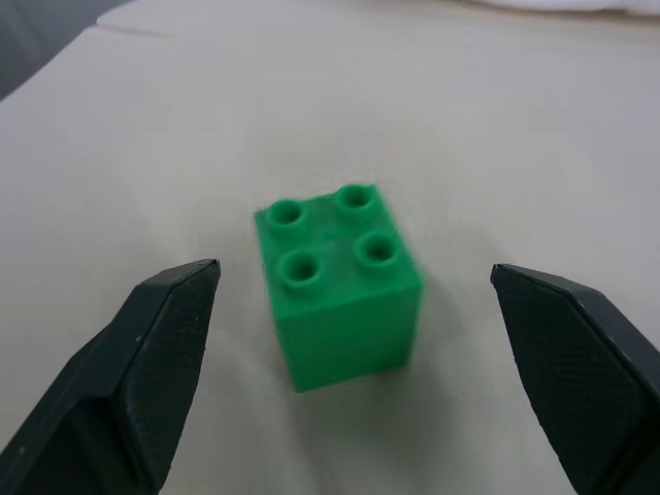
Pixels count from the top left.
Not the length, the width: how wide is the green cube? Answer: 3.2 centimeters
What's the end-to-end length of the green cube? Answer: 5.0 centimeters
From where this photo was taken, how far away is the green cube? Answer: 9.0 centimeters
